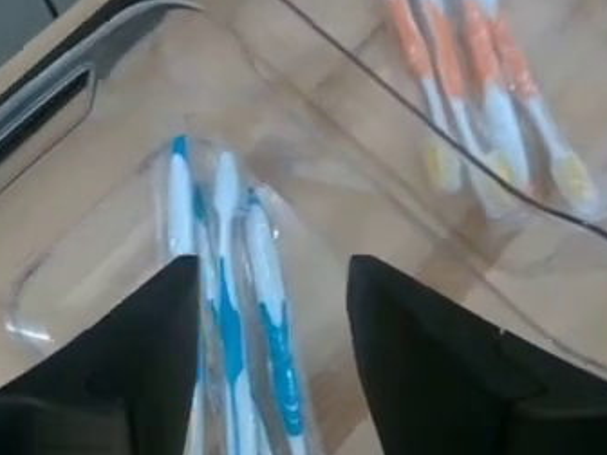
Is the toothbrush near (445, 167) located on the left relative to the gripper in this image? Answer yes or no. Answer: no
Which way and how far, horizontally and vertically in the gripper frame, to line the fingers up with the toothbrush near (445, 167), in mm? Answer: right by 102 millimeters, then down by 44 millimeters
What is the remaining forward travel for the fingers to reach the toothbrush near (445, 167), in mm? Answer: 194 millimeters
